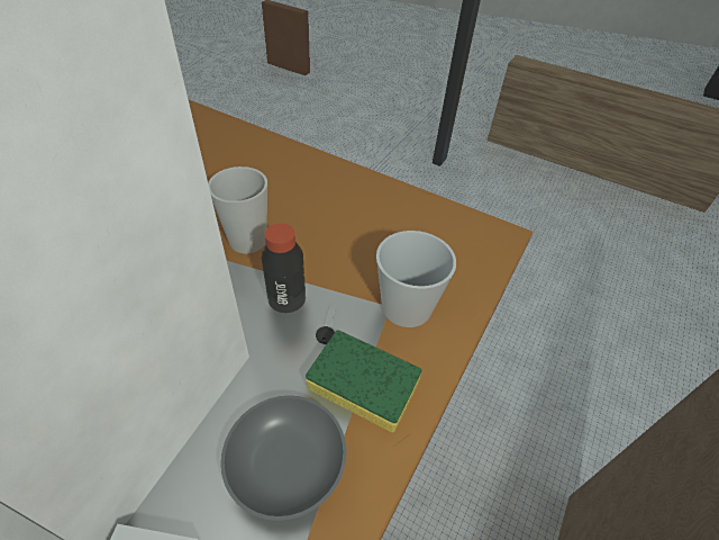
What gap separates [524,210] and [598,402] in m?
0.759

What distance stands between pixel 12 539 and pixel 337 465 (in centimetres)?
22.5

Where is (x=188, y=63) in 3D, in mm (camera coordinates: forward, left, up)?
(2409, 884, 1063)

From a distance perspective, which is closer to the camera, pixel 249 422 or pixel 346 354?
pixel 249 422

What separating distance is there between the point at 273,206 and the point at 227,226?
11.3cm

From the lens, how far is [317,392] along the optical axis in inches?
18.09

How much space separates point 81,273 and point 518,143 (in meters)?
1.974

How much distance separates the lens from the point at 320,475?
0.406m

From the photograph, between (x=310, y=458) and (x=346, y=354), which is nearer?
(x=310, y=458)

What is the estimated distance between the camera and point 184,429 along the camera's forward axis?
41.6 cm

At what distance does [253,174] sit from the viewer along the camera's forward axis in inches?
22.22

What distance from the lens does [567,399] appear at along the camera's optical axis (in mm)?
1209

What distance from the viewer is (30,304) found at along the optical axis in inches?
9.04

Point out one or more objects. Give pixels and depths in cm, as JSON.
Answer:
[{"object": "key", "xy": [326, 327], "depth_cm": 51.5}, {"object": "bowl", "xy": [283, 458], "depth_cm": 41.7}, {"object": "cup", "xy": [242, 214], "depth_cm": 53.4}, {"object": "bottle", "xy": [283, 269], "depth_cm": 47.8}]

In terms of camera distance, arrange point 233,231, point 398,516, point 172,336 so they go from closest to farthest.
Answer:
point 172,336 → point 233,231 → point 398,516

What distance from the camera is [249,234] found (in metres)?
0.565

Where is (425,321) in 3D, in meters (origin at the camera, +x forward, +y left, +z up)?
(0.526, -0.074, -0.058)

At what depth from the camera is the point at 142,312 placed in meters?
0.308
